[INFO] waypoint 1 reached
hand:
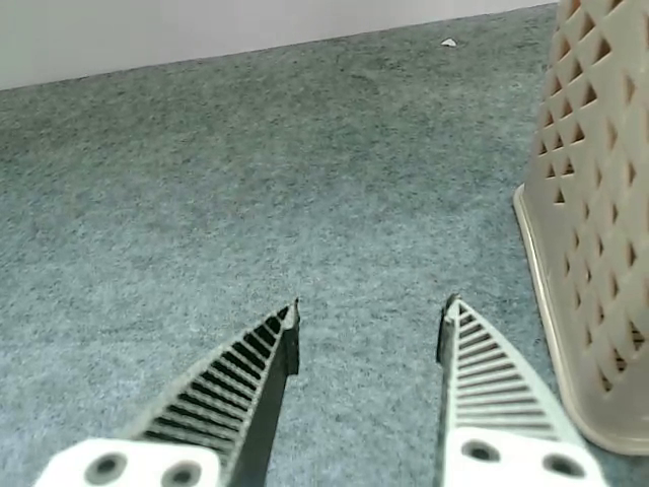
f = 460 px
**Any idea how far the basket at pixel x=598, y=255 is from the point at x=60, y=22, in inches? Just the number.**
18.2

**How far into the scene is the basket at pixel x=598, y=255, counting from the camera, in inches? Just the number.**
5.9

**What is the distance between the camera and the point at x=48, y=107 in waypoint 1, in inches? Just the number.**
16.2

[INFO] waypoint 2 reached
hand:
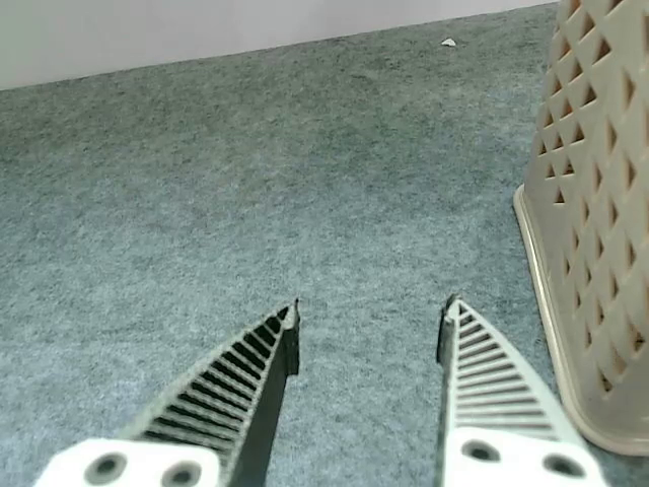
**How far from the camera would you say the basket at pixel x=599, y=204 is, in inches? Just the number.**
5.8

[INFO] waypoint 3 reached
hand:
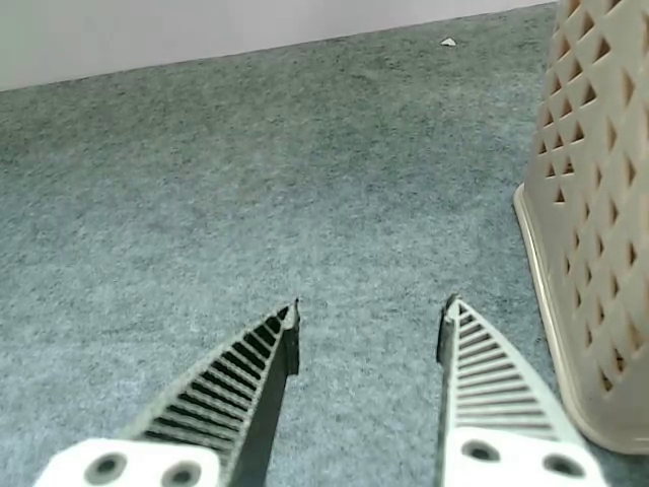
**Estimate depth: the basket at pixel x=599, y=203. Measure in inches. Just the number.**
5.8

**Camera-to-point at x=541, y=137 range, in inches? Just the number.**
8.0

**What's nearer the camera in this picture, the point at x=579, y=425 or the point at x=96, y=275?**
point at x=579, y=425

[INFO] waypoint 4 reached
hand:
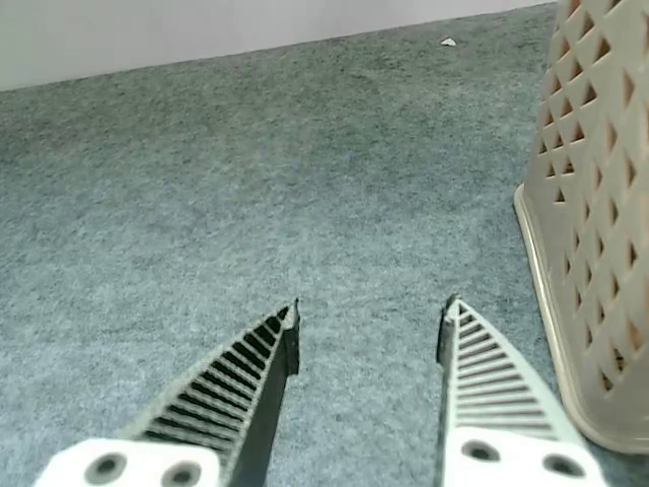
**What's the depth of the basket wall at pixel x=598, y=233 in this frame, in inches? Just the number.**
5.8

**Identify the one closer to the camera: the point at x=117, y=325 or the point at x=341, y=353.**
point at x=341, y=353

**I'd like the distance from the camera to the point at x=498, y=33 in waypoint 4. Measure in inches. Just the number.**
14.4

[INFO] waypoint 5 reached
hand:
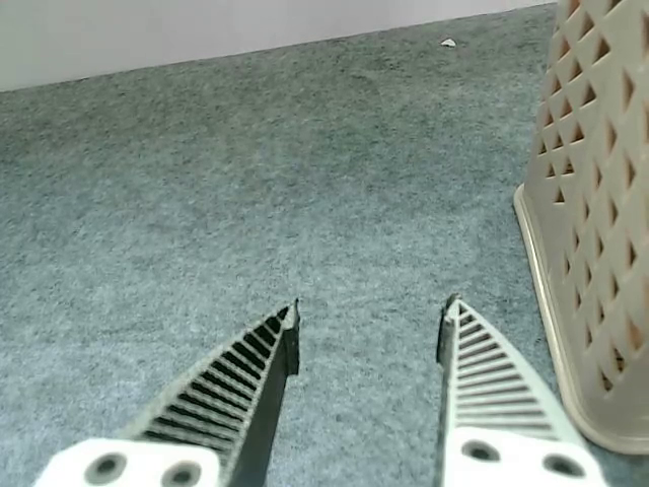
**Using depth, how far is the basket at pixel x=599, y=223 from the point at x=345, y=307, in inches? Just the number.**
4.6

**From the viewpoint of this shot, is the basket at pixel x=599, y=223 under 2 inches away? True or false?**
false

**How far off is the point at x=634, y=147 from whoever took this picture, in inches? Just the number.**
4.9

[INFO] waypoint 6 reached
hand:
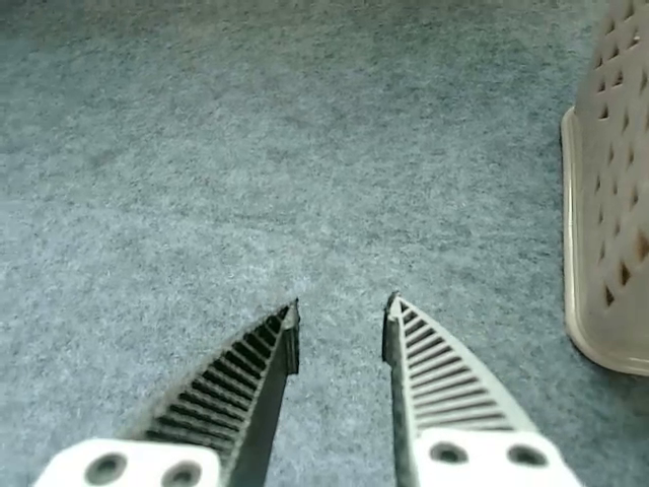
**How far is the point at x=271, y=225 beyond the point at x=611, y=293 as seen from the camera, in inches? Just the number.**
3.3

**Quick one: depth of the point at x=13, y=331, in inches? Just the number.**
8.9

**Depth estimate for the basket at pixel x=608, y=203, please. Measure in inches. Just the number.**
6.4

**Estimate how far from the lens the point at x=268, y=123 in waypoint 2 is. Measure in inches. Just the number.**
13.4

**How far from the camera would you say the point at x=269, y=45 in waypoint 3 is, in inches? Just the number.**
16.7

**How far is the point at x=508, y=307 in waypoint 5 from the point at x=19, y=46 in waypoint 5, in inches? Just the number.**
18.7

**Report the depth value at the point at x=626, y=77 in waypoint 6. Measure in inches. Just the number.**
6.3

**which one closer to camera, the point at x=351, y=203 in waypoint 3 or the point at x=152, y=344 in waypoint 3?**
point at x=152, y=344 in waypoint 3

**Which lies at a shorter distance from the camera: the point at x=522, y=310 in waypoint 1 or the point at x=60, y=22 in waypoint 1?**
point at x=522, y=310 in waypoint 1

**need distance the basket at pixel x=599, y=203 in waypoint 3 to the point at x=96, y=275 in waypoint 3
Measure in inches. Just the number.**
10.0

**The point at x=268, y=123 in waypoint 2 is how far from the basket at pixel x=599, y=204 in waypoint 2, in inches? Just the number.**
9.6

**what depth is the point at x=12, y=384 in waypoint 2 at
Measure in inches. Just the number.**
9.0

